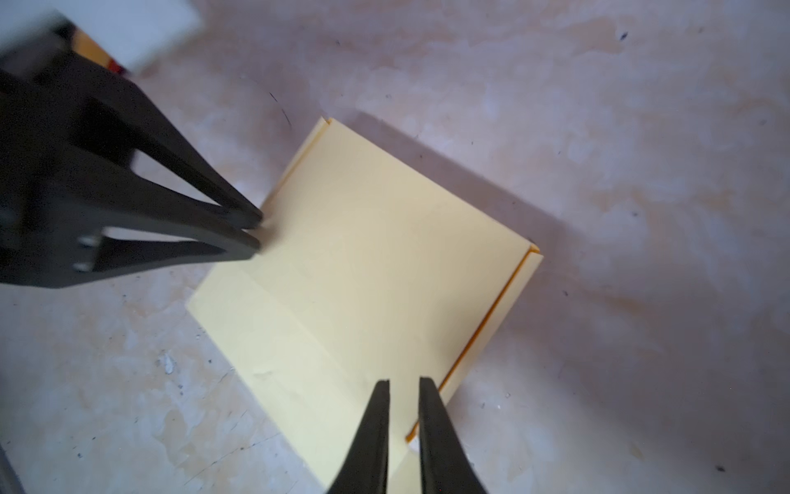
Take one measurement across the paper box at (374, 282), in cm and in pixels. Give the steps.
Physical size ~ 14.3 cm
Endpoints: (281, 432), (436, 184)
Size in the image = sqrt((436 - 281)**2 + (432 - 184)**2) = 292 px
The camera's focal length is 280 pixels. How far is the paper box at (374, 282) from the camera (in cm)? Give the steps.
Depth = focal length * physical size / size in the image = 280 * 14.3 / 292 = 13.7 cm
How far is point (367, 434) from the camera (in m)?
0.069
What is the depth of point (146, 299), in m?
0.243
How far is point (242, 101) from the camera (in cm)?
26.2
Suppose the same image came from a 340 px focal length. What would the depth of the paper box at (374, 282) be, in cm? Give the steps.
Depth = focal length * physical size / size in the image = 340 * 14.3 / 292 = 16.7 cm
